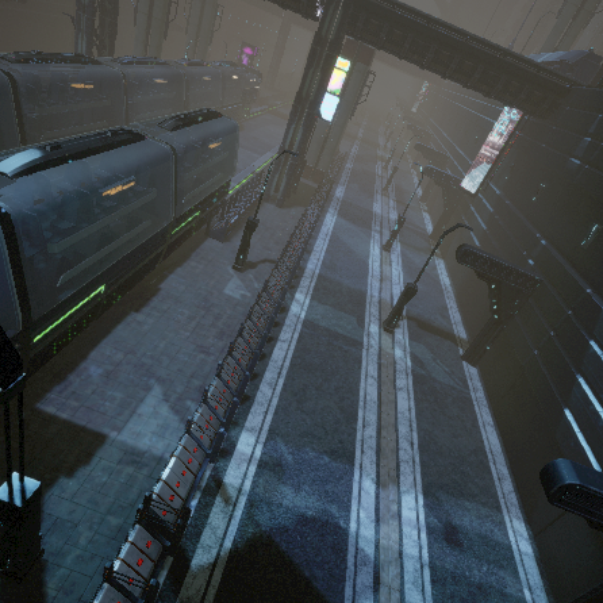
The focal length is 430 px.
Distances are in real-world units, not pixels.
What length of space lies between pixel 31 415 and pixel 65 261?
429cm

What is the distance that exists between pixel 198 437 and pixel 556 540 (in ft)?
34.5

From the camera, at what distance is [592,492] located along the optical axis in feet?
25.0

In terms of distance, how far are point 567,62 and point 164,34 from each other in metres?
28.2

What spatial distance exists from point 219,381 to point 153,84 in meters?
23.5

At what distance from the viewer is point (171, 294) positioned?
16.7 m

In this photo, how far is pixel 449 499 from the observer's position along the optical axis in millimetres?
12855

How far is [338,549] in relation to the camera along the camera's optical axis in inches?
398

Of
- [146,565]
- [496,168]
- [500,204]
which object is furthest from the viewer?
[496,168]

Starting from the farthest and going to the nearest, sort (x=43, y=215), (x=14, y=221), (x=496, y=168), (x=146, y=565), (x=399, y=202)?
(x=399, y=202) → (x=496, y=168) → (x=43, y=215) → (x=14, y=221) → (x=146, y=565)

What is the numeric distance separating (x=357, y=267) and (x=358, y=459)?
1469cm

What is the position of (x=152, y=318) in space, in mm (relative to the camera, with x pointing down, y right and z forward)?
(646, -5272, 15079)

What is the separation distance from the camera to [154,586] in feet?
22.7

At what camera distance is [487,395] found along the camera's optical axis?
61.9 ft

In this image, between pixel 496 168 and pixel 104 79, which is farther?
pixel 496 168

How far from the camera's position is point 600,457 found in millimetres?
11567

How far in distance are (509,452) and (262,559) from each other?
35.0ft

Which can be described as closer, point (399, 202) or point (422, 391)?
point (422, 391)

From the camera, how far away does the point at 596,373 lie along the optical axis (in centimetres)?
1313

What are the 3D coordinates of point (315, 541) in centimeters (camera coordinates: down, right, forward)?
(591, 35, 1008)

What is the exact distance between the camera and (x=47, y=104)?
1932 cm

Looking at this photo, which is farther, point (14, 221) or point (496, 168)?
point (496, 168)

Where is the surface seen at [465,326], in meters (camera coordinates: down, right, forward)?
(1.50, 9.08, 24.28)
